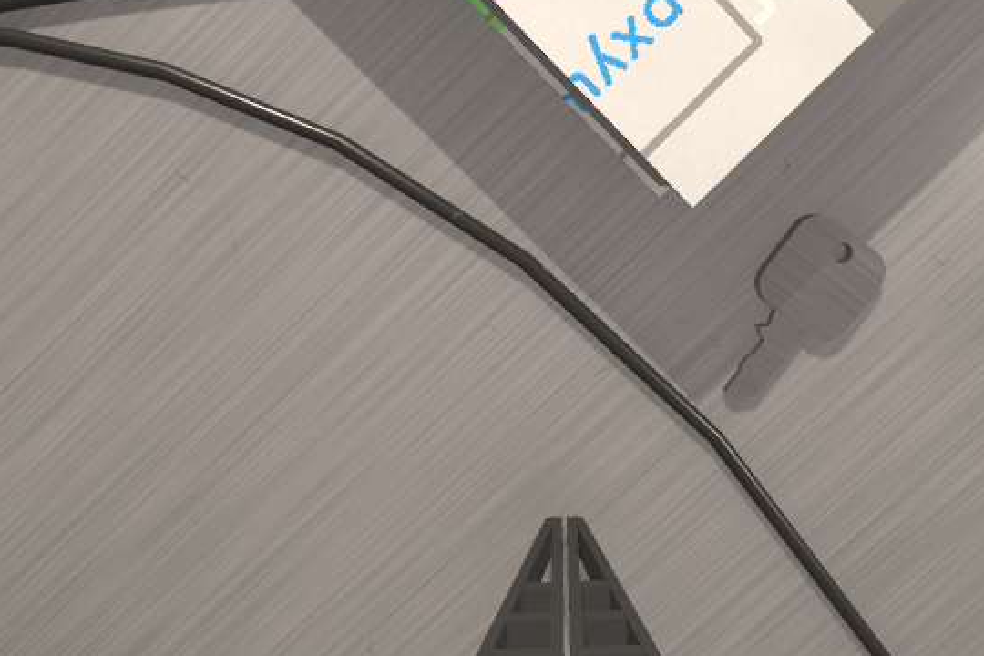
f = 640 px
tcp to pixel (839,653) along the approach axis, how far 0.005 m
lateral delta fingertips to the key Right 0.046 m
Is pixel (839,653) on the left or right of the gripper as seen in the photo? Right
Which vertical adjustment, up or down in the camera picture, aims the jaws straight at the key? Up
According to the camera on the gripper, do we move up or down to point at pixel (839,653)? Down
